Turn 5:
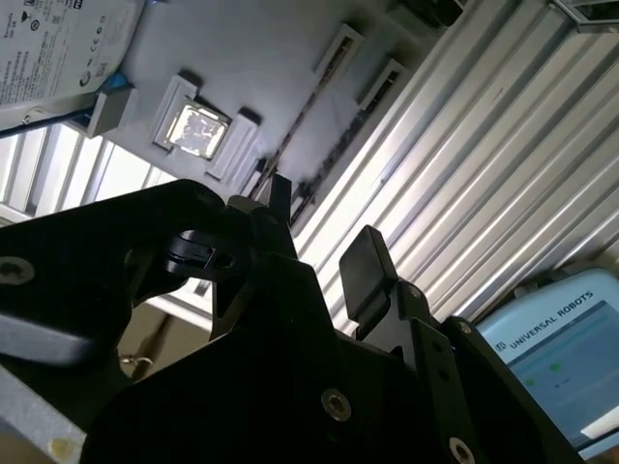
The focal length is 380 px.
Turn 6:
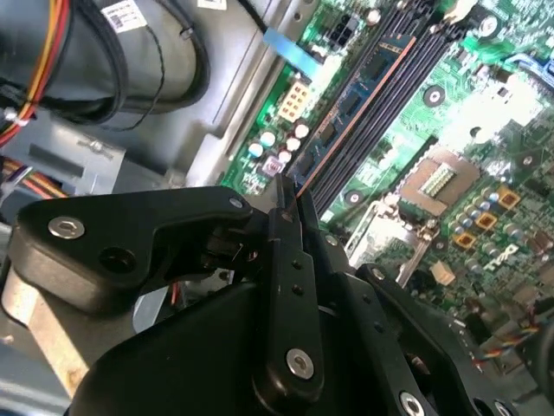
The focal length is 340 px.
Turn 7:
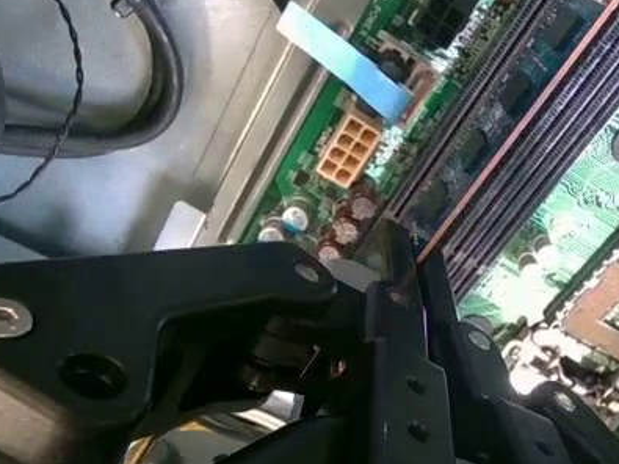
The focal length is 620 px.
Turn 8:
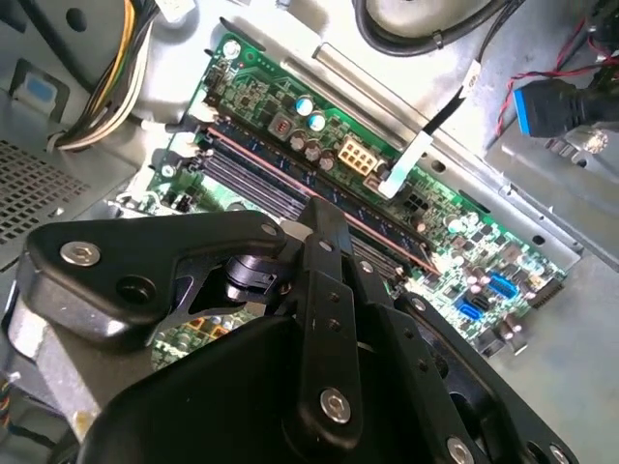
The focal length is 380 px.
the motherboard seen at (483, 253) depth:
23.1 centimeters.
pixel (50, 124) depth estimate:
20.3 centimeters.
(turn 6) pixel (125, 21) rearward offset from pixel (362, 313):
9.9 centimeters.
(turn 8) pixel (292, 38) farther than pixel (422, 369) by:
10.2 centimeters.
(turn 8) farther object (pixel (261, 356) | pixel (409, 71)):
Pixel (409, 71).
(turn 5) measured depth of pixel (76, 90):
22.2 centimeters.
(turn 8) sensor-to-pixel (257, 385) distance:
6.8 centimeters.
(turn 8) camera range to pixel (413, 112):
20.8 centimeters.
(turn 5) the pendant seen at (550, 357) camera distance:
35.0 centimeters.
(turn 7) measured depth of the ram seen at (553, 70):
15.2 centimeters.
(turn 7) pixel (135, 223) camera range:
21.0 centimeters.
